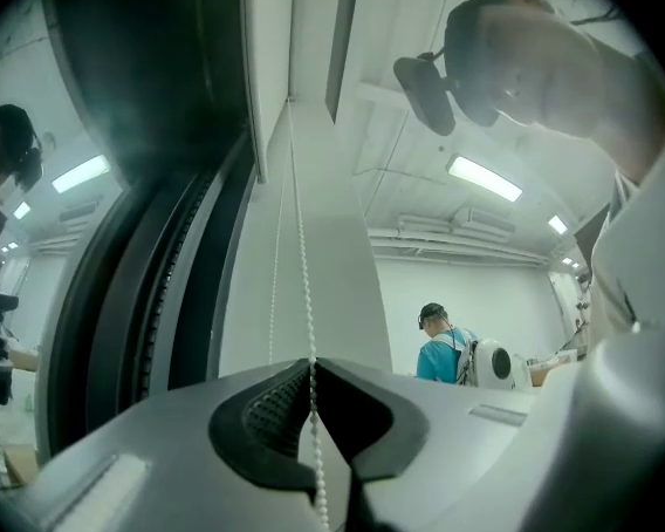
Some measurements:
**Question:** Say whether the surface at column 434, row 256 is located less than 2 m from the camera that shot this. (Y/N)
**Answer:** N

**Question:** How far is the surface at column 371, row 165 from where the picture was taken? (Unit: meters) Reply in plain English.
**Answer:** From the viewpoint of this photo, the surface at column 371, row 165 is 1.60 m away.

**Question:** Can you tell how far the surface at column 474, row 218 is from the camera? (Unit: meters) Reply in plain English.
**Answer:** Looking through the camera, the surface at column 474, row 218 is about 2.05 m away.

